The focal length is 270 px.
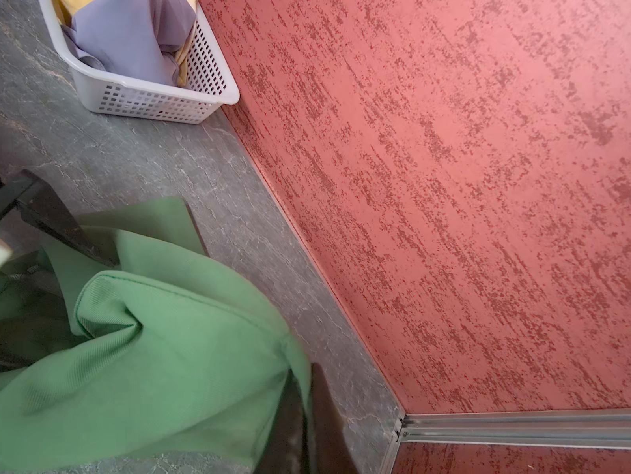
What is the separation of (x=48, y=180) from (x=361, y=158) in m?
0.462

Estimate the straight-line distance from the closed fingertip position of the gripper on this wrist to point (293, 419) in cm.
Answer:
2.6

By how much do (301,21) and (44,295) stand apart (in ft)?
1.702

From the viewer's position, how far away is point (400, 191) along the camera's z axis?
18.29 inches

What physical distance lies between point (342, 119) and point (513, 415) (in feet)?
1.863

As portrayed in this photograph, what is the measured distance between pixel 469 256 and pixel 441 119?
20.4 centimetres

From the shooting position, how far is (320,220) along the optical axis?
576mm

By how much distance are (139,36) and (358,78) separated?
0.325 meters

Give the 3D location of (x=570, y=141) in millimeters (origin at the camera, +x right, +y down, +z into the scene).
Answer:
(307, -108, 338)

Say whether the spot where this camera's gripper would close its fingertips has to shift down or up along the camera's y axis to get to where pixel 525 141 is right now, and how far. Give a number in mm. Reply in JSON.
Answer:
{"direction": "up", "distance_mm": 164}

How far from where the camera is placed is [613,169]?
1.078 ft

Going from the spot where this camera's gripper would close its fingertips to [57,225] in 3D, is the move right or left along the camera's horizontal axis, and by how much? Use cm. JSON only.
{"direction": "left", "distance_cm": 18.4}

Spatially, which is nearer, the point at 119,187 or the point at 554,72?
the point at 554,72

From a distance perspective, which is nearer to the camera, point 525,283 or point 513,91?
point 513,91

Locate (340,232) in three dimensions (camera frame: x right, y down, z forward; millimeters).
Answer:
(49, -11, 558)

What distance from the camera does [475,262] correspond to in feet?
1.445

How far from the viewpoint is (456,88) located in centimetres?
37.6

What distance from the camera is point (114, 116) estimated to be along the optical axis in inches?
16.58

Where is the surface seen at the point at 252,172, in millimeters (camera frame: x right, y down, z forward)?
(-143, -136, 587)

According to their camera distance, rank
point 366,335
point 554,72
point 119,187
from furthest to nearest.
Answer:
point 366,335 → point 119,187 → point 554,72

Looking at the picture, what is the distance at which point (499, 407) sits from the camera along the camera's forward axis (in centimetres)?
50.7

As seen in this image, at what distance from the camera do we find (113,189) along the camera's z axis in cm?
37.4

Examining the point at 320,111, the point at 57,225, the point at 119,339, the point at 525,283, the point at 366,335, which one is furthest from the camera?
the point at 366,335

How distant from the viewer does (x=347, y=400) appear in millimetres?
504

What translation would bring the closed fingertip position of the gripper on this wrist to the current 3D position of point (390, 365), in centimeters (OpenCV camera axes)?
(16.9, 21.5, 51.0)

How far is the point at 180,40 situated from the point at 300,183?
33.8cm

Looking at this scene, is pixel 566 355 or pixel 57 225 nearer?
pixel 57 225
